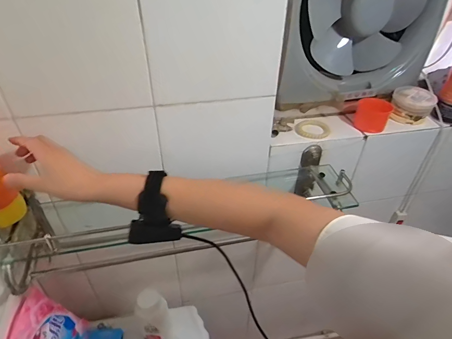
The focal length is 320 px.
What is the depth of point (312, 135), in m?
0.665
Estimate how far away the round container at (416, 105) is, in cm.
70.4
